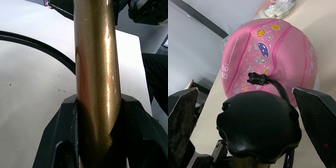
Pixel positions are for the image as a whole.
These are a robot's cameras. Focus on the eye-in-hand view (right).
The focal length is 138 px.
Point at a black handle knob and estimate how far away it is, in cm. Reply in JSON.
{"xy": [258, 126], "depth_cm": 6.6}
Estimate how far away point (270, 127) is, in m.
0.066
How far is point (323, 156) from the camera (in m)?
0.068
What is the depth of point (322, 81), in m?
0.228
